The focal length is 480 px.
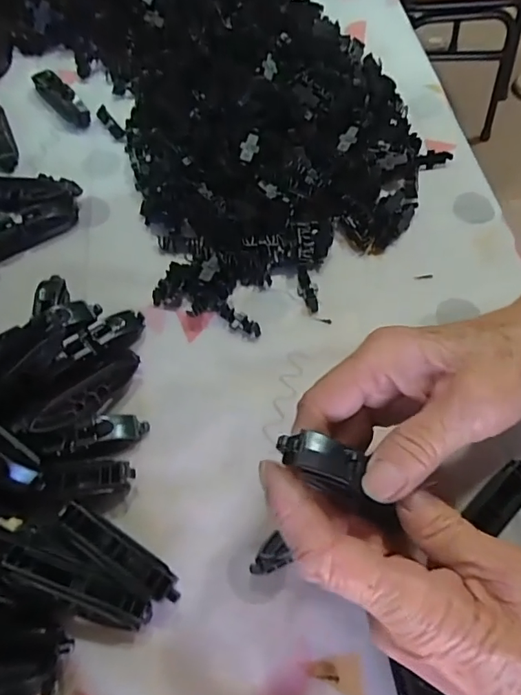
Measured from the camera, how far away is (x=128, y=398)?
312 millimetres

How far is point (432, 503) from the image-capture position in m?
0.197

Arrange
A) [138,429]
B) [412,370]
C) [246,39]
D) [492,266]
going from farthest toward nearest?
[246,39]
[492,266]
[138,429]
[412,370]

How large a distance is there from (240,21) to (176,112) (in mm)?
100

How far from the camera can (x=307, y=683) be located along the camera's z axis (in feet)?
0.782

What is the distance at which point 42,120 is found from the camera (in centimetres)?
42.0

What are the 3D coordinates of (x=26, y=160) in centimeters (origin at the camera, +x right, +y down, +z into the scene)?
(-19.0, -15.2, 39.9)

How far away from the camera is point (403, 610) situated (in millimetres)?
162

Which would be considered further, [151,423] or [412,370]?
[151,423]

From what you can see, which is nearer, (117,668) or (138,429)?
(117,668)

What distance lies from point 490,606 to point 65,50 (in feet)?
1.791

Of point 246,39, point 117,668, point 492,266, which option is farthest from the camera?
point 246,39

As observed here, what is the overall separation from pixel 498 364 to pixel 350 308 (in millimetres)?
151

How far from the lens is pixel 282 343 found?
0.324 m

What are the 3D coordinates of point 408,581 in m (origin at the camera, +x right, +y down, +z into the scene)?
(0.053, 0.083, 0.166)

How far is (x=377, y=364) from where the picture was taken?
0.662 feet

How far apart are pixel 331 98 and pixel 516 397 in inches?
12.05

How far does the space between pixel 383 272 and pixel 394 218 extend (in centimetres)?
4.6

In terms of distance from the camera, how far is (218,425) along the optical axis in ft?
0.969

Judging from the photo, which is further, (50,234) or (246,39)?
(246,39)

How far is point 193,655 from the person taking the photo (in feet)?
0.788

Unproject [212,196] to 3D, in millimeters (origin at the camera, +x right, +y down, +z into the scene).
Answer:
(-36, -115, 369)

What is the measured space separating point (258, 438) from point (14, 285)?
0.211 metres
